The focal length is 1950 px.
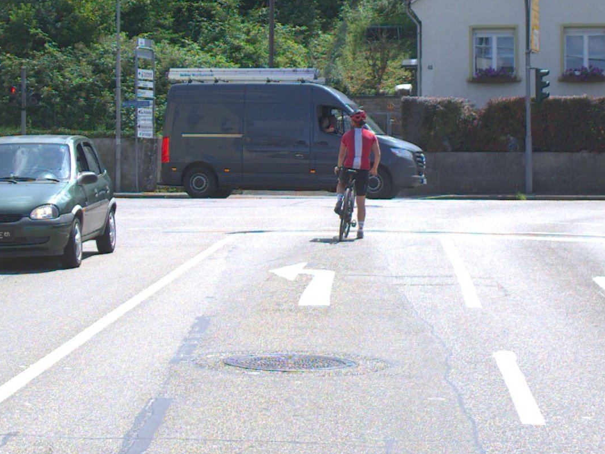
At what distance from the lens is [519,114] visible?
50309 mm

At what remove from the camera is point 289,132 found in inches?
1711

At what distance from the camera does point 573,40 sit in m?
55.4

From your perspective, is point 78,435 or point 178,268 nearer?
point 78,435

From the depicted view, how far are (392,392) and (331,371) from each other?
936 millimetres

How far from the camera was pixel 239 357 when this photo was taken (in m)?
13.0

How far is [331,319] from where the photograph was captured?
50.9ft

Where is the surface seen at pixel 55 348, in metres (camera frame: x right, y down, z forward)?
(-1.69, 0.83, 13.33)

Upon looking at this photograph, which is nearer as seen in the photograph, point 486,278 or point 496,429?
point 496,429

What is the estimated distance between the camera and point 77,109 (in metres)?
54.3

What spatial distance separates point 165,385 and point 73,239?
9.02 m

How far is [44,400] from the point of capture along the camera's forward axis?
1094cm

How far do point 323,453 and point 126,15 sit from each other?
162 ft

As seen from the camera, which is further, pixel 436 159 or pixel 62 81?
pixel 62 81

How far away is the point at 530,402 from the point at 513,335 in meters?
3.44

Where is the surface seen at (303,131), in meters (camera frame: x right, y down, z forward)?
(0.03, -2.11, 43.31)

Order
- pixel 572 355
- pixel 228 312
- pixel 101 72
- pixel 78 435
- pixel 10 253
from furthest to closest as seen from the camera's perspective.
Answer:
pixel 101 72 > pixel 10 253 > pixel 228 312 > pixel 572 355 > pixel 78 435

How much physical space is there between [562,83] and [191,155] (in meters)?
11.0

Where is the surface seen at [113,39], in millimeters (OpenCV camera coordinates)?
(-5595, -5517, 57574)

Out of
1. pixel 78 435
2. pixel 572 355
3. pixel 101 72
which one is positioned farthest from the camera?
pixel 101 72

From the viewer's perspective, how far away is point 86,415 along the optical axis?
10.4 m

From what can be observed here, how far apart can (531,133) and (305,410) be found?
40.3 m

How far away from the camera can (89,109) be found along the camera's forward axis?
54.1 meters
